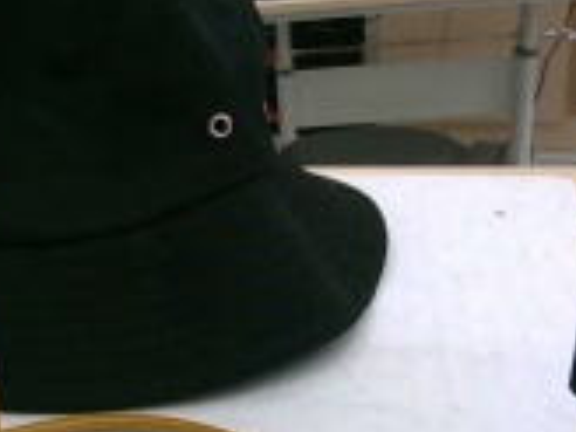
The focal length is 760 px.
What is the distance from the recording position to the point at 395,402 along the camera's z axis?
10.46 inches

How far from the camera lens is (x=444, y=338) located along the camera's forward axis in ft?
1.00

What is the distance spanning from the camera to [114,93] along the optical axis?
285mm

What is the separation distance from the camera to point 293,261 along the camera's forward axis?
0.976 ft

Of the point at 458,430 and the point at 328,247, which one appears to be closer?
the point at 458,430

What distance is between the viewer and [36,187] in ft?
0.95

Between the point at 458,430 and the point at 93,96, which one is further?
the point at 93,96

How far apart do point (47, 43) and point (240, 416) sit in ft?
0.51

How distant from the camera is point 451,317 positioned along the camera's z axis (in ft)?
1.05

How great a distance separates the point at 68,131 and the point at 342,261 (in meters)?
0.13

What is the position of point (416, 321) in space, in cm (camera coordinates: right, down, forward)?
(5.1, 4.3, 31.6)

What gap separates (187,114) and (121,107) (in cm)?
2.6

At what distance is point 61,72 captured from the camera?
284 mm

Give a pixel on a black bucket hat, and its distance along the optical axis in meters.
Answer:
[128,152], 0.288 meters

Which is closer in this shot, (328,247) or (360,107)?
(328,247)

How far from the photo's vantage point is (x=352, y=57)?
2.65 m

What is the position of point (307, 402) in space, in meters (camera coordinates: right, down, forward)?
(0.006, 0.065, 0.267)
